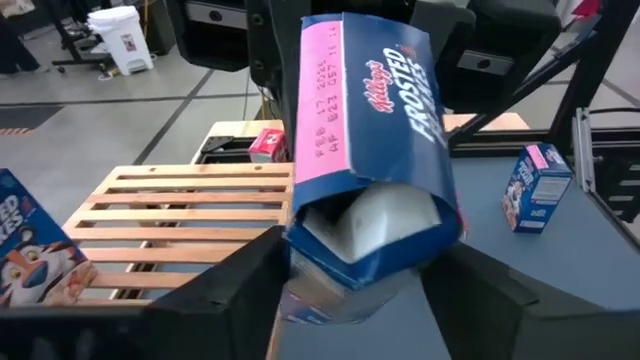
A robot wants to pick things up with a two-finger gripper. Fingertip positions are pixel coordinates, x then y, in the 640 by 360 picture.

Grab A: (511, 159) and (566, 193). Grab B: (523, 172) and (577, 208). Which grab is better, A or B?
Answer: A

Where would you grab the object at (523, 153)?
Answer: [[513, 158], [571, 191]]

